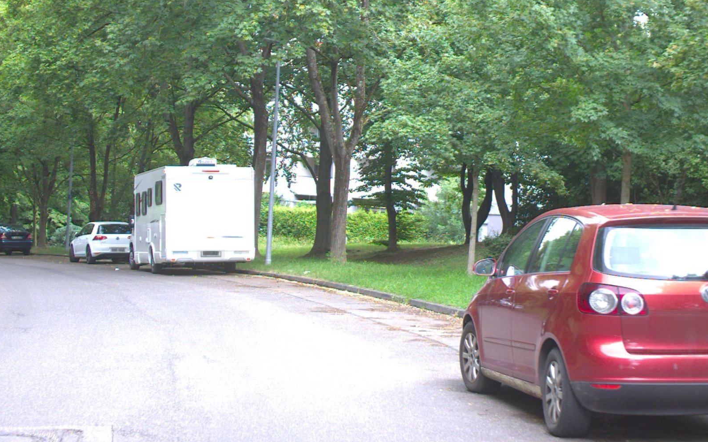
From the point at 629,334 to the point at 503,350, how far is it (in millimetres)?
2325

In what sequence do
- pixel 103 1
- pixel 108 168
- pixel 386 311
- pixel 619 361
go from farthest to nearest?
pixel 108 168 → pixel 103 1 → pixel 386 311 → pixel 619 361

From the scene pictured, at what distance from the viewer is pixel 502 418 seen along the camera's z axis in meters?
11.0

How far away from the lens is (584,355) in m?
9.76

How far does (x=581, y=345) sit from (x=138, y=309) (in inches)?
564

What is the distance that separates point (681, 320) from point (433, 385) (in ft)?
13.6

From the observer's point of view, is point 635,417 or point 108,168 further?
point 108,168

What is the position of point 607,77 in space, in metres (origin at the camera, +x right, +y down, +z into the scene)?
(3.58, -2.02, 21.44)

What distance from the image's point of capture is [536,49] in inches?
897

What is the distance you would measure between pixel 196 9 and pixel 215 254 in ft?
20.4

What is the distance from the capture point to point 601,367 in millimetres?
9593

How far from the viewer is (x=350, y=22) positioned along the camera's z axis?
3504cm

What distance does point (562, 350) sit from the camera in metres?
10.5

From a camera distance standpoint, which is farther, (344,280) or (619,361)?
(344,280)

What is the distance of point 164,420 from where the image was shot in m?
10.5

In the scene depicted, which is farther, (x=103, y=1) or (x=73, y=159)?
(x=73, y=159)

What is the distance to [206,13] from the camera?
37.1 m

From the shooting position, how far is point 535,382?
1091cm

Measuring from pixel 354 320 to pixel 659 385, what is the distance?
39.3 ft

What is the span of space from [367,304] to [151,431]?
49.6 feet

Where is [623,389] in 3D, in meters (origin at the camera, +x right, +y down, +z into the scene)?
(1.70, 1.06, 9.54)

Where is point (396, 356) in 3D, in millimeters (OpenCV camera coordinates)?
(448, 1418, 15887)

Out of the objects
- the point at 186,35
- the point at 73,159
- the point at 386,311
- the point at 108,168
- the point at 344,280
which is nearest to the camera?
the point at 386,311
